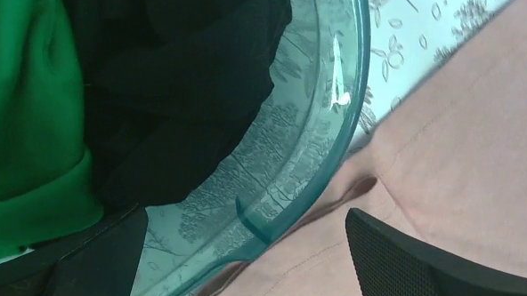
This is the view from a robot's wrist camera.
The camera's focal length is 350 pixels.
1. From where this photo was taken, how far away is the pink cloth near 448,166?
about 19.8 cm
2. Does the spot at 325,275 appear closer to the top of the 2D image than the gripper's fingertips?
no
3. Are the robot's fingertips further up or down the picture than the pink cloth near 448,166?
down
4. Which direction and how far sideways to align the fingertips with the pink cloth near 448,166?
right 11.7 cm
